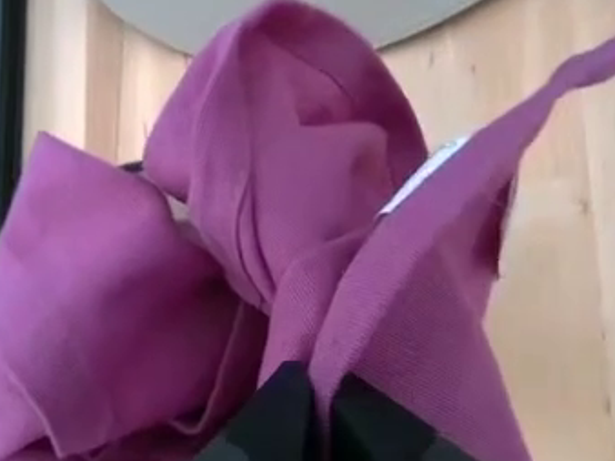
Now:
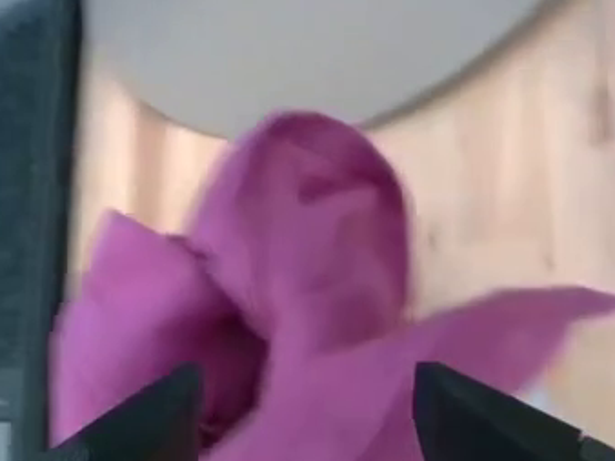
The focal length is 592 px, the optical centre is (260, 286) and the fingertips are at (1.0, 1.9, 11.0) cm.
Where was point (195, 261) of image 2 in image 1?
[159, 199]
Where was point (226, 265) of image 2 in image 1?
[201, 199]
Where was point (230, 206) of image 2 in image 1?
[200, 116]
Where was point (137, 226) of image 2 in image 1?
[79, 154]
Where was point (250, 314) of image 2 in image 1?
[236, 271]
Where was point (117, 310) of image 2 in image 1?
[51, 266]
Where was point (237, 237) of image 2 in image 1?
[213, 158]
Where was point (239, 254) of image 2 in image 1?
[217, 181]
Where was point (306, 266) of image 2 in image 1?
[308, 209]
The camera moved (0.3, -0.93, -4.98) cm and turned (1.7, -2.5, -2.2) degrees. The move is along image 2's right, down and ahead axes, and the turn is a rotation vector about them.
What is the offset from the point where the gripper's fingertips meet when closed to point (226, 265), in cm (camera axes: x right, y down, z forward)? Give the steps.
In image 1: (201, 199)
Lens distortion: small
Corrected for the turn = (201, 199) rotated by (-1.7, 2.5, 2.2) degrees = (230, 215)
Disparity in y = 215 - 265 = -50 px
Pixels from centre = 215 - 286 = -71 px
Depth = (focal length * move down - pixels from centre * move ahead) / disparity = (592 * (-0.93) - (-71) * (-4.98)) / (-50) = (-550.56 - 353.58) / (-50) = -904.14 / (-50) = 18.1 cm
Right of the camera = (x - centre x) * depth / focal length = (226 - 260) * 18.1 / 592 = -1.0 cm
Down from the camera = (y - centre y) * depth / focal length = (265 - 286) * 18.1 / 592 = -0.6 cm
From the fingertips = (right, down, depth) - fingertips = (-1.0, -0.6, 18.1) - (1.0, 1.9, 11.0) = (-2.0, -2.5, 7.1) cm
Between the fingers? no
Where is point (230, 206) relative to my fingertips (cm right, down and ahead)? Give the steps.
In image 1: (200, 116)
Lens distortion: small
Corrected for the turn = (200, 116) rotated by (-1.7, 2.5, 2.2) degrees = (233, 134)
Disparity in y = 134 - 206 = -72 px
Pixels from centre = 134 - 286 = -152 px
Depth = (focal length * move down - pixels from centre * move ahead) / disparity = (592 * (-0.93) - (-152) * (-4.98)) / (-72) = (-550.56 - 756.96) / (-72) = -1307.52 / (-72) = 18.2 cm
Right of the camera = (x - centre x) * depth / focal length = (230 - 260) * 18.2 / 592 = -0.9 cm
Down from the camera = (y - centre y) * depth / focal length = (206 - 286) * 18.2 / 592 = -2.5 cm
From the fingertips = (right, down, depth) - fingertips = (-0.9, -2.5, 18.2) - (1.0, 1.9, 11.0) = (-1.9, -4.4, 7.2) cm
Between the fingers? no
